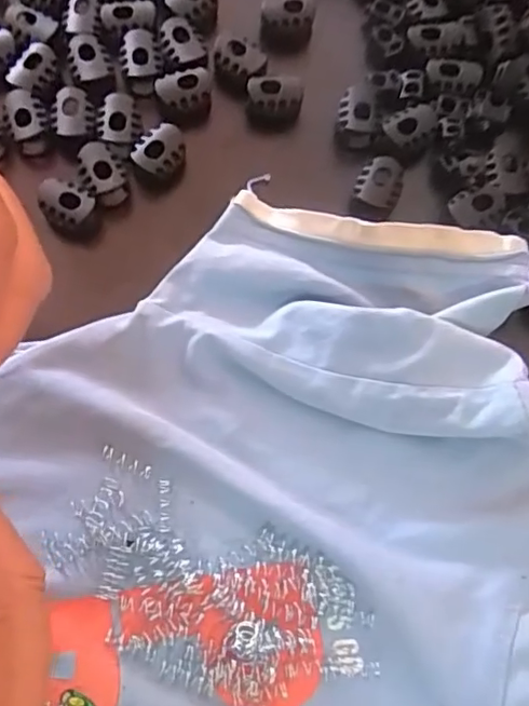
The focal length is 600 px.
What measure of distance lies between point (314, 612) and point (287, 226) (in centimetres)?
13.9

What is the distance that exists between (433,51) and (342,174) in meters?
0.057

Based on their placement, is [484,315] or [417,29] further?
[417,29]

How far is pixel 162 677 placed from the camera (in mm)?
177

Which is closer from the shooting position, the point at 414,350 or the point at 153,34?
the point at 414,350

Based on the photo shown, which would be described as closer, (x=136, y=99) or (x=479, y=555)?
(x=479, y=555)

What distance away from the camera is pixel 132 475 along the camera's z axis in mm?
202

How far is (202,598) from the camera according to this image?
0.186m

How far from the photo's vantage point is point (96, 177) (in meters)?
0.235

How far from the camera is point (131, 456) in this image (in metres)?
0.201

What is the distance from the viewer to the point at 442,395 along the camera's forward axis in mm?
200

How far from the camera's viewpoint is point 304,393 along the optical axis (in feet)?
0.691

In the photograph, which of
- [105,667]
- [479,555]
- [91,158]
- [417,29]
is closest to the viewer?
[105,667]

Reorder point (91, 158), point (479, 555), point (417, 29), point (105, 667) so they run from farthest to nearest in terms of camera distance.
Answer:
point (417, 29) → point (91, 158) → point (479, 555) → point (105, 667)

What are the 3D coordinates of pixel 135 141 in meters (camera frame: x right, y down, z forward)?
(-0.049, -0.078, 0.241)

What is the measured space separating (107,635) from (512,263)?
191 mm

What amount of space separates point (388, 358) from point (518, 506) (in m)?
0.067

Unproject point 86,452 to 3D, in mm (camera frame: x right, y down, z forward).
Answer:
(-61, 35, 203)

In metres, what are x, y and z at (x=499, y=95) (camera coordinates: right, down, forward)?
(0.091, -0.097, 0.260)

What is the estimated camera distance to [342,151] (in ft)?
0.860

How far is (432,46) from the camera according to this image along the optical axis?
0.265m

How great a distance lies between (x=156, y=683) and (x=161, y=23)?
0.248 m

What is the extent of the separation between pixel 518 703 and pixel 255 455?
0.373ft
